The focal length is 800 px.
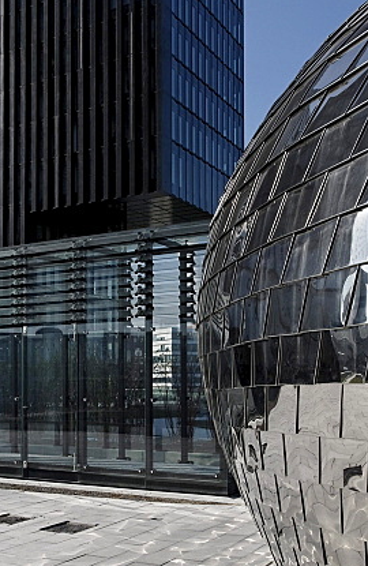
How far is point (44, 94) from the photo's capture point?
5041 centimetres

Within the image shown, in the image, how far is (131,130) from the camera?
152ft

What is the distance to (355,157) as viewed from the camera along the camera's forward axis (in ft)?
9.38

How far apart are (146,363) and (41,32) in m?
41.4

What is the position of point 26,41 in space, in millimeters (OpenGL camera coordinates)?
(-10071, 15475, -51410)

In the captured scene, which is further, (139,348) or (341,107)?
(139,348)

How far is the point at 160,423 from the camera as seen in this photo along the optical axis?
13.7m

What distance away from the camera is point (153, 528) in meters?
10.3

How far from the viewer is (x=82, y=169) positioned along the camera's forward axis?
48168 mm

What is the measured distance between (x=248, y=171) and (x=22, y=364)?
12.4m

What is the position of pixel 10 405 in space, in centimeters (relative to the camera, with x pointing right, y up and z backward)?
(-341, -240, -1594)

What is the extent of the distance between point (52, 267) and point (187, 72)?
3556cm

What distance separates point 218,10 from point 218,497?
46340 mm

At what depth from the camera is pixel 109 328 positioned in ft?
48.1

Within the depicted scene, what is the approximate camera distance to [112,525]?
10564 mm

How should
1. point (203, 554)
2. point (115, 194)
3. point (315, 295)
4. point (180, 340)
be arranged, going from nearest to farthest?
point (315, 295) → point (203, 554) → point (180, 340) → point (115, 194)

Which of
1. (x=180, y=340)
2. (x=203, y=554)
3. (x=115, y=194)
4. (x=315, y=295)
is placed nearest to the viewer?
(x=315, y=295)

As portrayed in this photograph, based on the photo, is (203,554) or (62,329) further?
(62,329)

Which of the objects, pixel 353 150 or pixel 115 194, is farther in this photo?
pixel 115 194

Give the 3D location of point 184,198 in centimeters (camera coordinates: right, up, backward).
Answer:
(5, 512, -4843)

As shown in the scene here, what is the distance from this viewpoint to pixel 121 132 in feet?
153

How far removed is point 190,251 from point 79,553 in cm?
575

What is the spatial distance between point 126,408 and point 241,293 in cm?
1084
